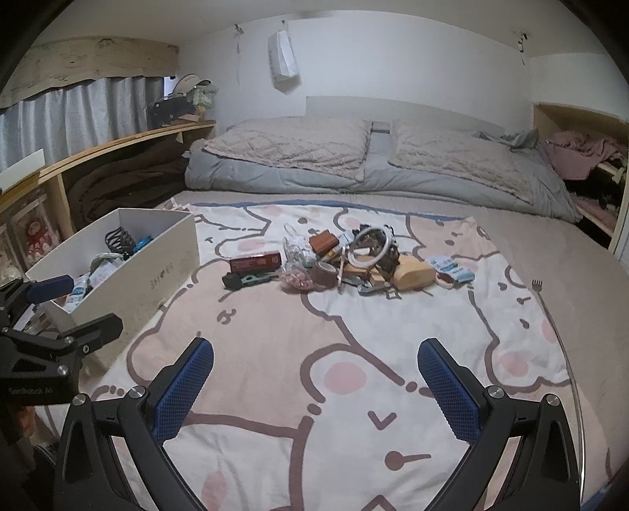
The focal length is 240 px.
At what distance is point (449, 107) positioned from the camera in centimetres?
94.2

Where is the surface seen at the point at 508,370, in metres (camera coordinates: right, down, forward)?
(0.248, 0.129, 0.221)

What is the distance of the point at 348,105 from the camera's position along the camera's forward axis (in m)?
1.046

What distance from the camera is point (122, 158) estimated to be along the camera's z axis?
0.652 metres

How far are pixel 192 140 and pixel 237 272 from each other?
114.5 cm

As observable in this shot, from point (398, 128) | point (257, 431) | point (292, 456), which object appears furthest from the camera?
point (398, 128)

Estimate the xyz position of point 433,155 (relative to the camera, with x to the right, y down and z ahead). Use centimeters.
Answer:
(46.5, -46.0, 81.1)

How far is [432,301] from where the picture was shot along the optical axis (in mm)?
350

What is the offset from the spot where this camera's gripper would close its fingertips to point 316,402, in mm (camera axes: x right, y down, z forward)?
(-1, 98, 92)

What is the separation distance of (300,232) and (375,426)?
0.438 meters

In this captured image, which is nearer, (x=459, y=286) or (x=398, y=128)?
(x=459, y=286)

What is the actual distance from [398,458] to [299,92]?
1435 mm

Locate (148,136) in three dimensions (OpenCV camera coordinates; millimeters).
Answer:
(-700, -556, 715)

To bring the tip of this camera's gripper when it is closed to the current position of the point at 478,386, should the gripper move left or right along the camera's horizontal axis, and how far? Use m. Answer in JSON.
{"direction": "right", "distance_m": 0.055}

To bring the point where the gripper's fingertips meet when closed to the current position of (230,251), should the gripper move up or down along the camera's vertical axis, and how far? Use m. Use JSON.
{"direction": "up", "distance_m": 0.078}

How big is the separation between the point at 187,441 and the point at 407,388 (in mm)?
237

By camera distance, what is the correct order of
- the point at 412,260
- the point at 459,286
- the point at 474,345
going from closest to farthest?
the point at 474,345 → the point at 459,286 → the point at 412,260

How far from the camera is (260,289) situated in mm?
387

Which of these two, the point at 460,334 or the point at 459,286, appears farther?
the point at 459,286

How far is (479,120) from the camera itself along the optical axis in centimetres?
92.6

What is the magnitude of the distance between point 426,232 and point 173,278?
56.8 cm

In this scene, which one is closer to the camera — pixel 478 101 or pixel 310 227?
pixel 310 227

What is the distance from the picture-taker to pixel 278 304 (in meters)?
0.356

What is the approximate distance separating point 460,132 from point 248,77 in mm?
1175

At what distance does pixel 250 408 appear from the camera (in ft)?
0.691

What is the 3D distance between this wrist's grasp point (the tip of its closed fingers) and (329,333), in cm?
18.0

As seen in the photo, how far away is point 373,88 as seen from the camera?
0.974 meters
